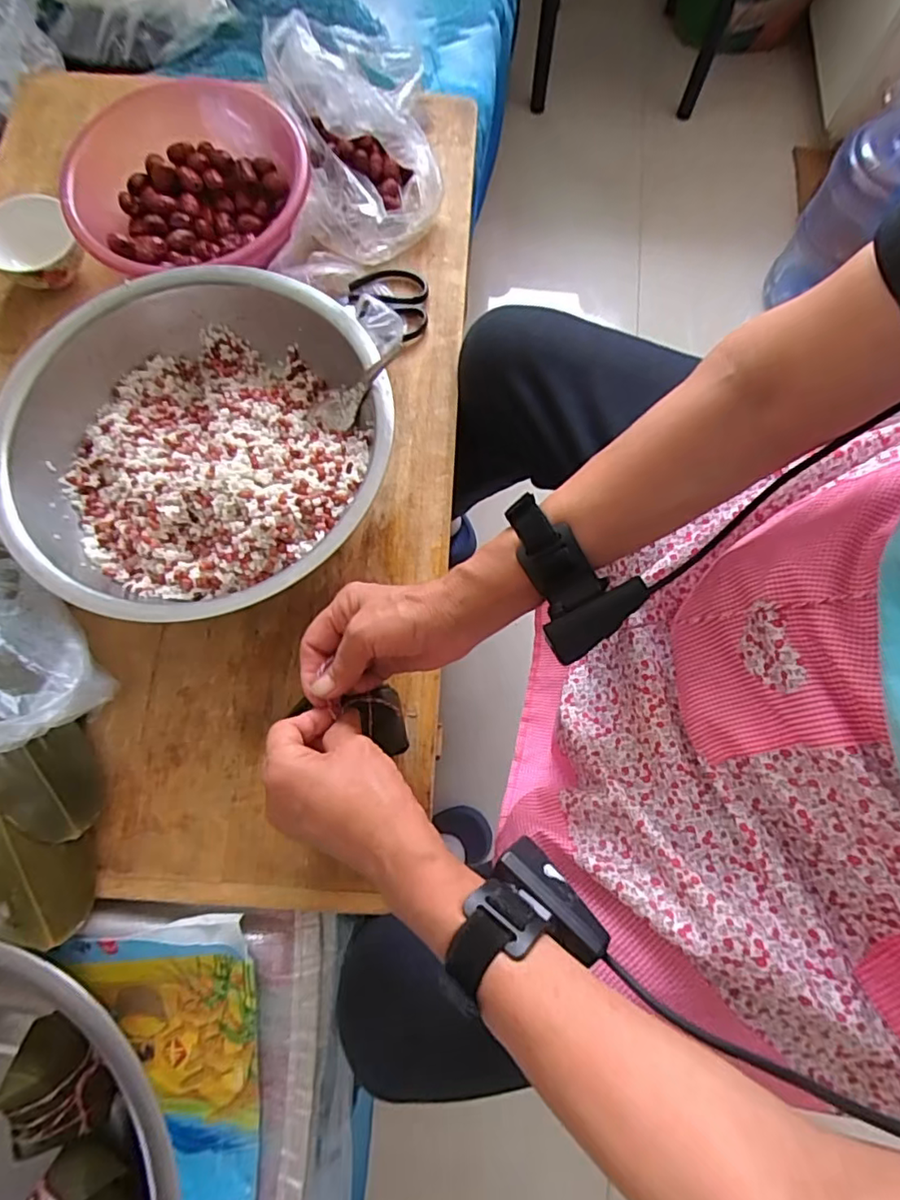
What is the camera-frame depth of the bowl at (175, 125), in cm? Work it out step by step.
Edges: (60, 177), (310, 177)
Physical size parallel to the image plane ~ 24.8 cm
Size in pixels = 310 - 60 = 250 px
Focal length ~ 570 px
Distance = focal length * physical size / size in pixels = 570 * 24.8 / 250 = 56.5 cm
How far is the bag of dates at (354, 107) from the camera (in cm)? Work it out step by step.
Edges: (297, 10), (369, 266)
Physical size parallel to the image plane ~ 27.1 cm
Size in pixels = sqrt((369 - 297)**2 + (266 - 10)**2) = 266 px
Distance = focal length * physical size / size in pixels = 570 * 27.1 / 266 = 58.1 cm
